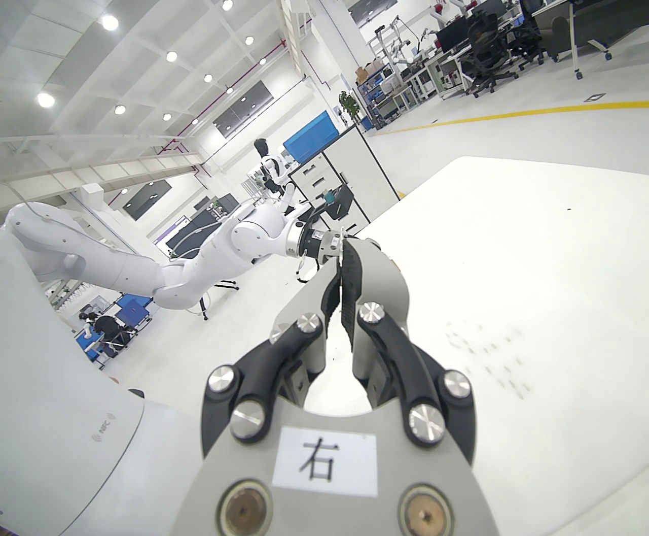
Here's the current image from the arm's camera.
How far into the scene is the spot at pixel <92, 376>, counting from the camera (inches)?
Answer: Maybe 12.9 inches.
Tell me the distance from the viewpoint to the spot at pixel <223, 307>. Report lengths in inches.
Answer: Estimated at 143.6 inches.
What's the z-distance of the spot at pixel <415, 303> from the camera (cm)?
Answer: 39.1 centimetres.
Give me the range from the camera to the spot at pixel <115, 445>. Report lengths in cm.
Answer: About 28.3 centimetres from the camera.
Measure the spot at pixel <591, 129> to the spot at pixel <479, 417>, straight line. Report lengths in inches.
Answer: About 89.3 inches.
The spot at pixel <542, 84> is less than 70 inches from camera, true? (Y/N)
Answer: N
